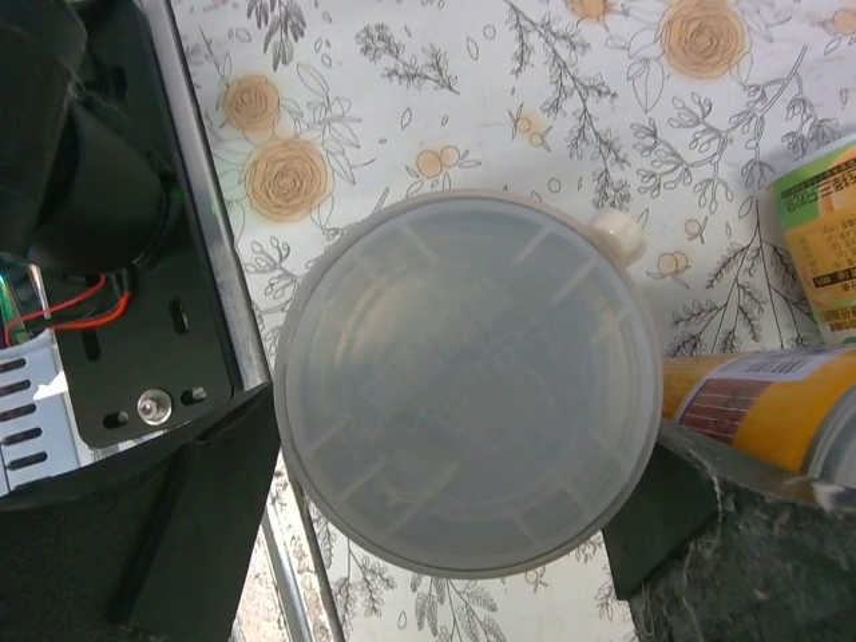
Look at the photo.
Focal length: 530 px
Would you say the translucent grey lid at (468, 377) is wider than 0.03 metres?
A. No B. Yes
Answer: B
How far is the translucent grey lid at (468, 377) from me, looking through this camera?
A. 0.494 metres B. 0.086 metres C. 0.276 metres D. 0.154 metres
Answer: B
